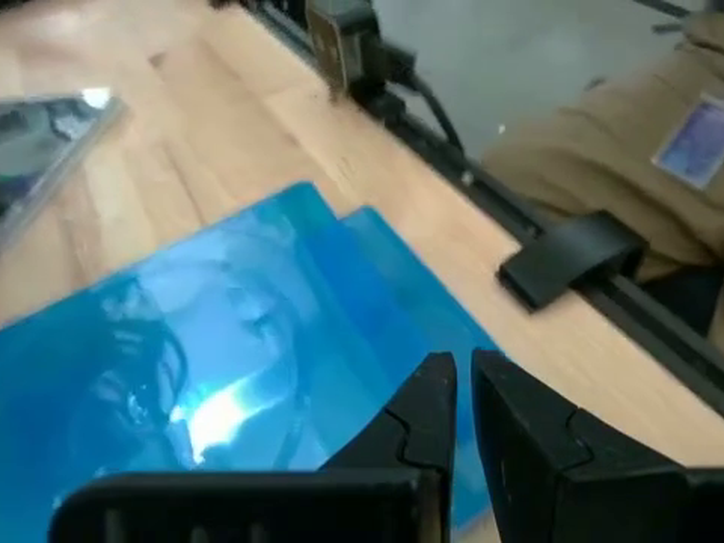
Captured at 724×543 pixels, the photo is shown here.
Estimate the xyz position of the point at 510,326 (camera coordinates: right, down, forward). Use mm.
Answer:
(58, 21, 185)

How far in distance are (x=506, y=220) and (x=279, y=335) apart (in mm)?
113

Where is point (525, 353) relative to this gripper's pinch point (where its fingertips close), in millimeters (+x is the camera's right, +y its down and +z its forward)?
(39, 10, 69)

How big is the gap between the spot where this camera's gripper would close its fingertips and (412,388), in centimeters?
2.8

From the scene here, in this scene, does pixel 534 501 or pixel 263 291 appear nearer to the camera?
pixel 534 501

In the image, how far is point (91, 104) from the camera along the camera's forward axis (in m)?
0.360

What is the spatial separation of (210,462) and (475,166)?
7.04 inches

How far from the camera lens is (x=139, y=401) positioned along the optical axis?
175 mm

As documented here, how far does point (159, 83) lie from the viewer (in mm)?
374

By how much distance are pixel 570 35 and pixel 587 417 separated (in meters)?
2.014

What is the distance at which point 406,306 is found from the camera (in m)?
0.176

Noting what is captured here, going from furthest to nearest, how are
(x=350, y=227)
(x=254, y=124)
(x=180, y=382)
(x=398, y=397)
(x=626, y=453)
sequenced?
(x=254, y=124)
(x=350, y=227)
(x=180, y=382)
(x=398, y=397)
(x=626, y=453)

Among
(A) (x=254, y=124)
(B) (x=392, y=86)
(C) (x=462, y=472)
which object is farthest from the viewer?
(A) (x=254, y=124)

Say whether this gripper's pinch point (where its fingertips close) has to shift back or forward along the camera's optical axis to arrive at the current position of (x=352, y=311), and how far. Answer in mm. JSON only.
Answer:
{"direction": "forward", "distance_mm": 70}

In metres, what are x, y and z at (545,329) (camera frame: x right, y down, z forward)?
(0.070, 0.022, 0.180)

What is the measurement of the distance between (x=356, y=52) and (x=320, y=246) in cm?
14.0

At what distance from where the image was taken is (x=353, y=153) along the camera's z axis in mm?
274

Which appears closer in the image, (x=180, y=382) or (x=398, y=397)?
(x=398, y=397)

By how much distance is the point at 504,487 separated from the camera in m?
0.080

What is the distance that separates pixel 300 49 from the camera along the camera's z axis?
36.5cm

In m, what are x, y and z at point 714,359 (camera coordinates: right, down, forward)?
(0.124, 0.031, 0.158)

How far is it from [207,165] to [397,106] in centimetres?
11.6

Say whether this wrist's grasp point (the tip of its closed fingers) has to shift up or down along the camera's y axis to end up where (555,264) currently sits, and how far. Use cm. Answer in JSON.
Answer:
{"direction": "up", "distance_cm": 2.3}

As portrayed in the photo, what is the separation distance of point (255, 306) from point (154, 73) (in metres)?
0.281

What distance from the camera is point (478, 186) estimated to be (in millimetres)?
239

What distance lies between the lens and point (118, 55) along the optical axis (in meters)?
0.419

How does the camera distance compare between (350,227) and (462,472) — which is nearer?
(462,472)
